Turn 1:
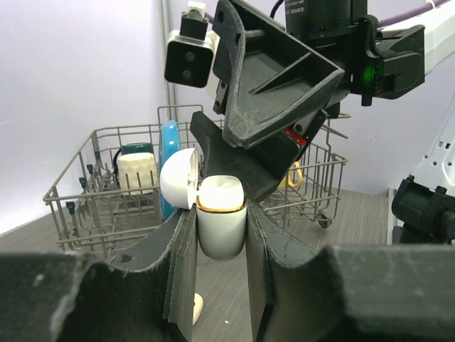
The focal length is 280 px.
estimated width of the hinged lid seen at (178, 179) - 1.8 centimetres
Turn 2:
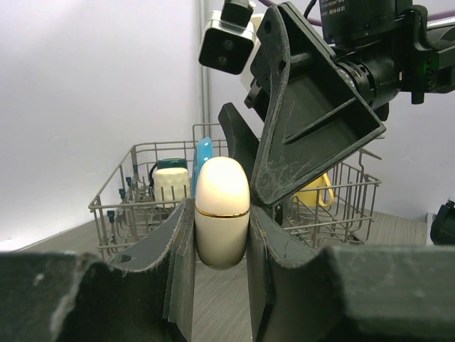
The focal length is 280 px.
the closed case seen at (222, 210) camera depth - 10.5 centimetres
